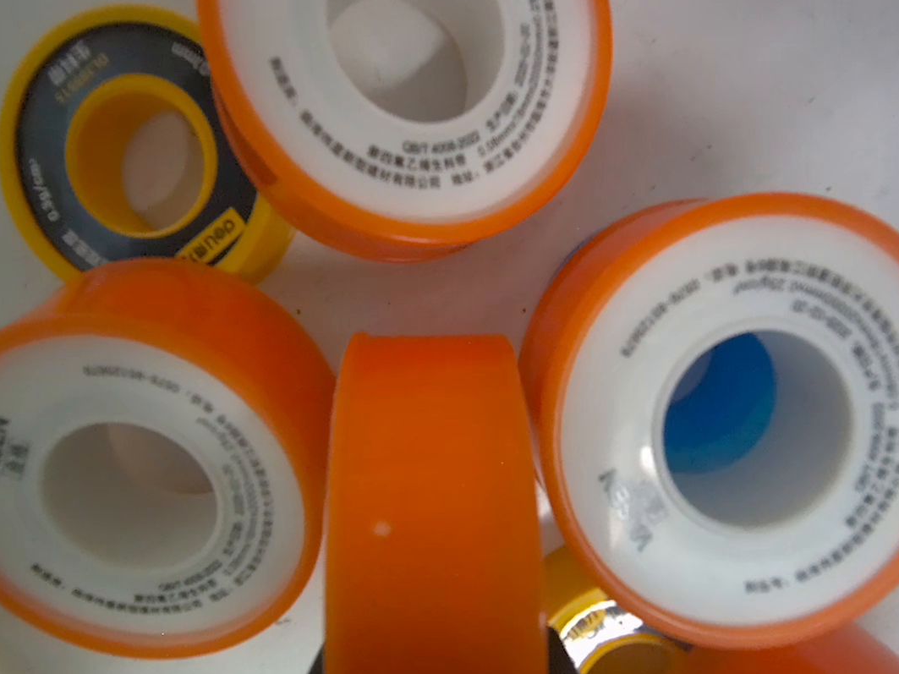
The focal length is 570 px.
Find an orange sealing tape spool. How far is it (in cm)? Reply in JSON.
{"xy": [435, 625], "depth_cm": 6.7}
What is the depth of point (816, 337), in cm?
9.0
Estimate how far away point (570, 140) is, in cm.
10.3
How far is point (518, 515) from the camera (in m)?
0.072
